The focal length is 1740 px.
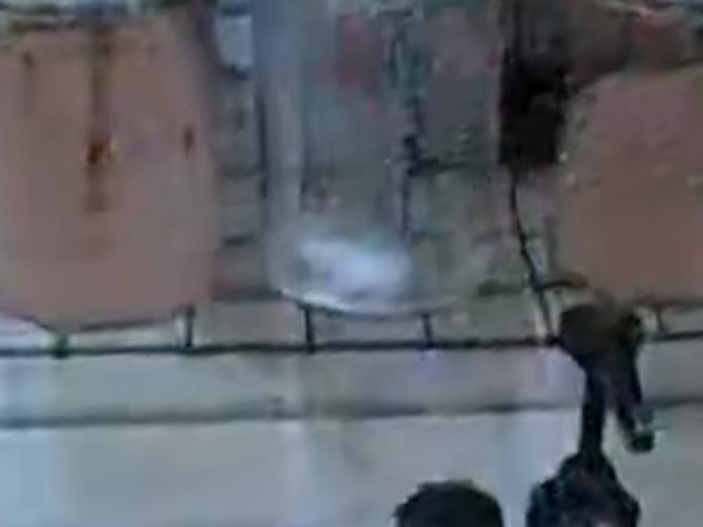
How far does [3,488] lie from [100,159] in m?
0.265

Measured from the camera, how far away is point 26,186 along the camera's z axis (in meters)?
0.625

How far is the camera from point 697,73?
67.8cm

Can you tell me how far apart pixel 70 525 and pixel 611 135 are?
0.330 meters

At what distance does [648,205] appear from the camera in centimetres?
68.8

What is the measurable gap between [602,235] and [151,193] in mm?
181

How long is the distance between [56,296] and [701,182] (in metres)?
0.251

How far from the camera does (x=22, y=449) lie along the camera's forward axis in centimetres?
81.5

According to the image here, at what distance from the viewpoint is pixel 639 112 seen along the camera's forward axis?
0.685 meters

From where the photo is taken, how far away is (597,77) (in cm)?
68.6

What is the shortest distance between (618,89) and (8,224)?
9.38 inches

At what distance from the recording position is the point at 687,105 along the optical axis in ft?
2.234

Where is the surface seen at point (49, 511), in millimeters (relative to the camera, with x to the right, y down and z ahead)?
(-139, 116, 836)

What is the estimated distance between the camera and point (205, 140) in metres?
0.645

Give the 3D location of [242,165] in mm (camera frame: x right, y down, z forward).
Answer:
(-40, -37, 663)

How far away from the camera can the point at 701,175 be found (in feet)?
2.237

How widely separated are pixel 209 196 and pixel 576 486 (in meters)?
0.175

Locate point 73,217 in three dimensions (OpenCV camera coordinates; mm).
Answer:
(-96, -16, 623)
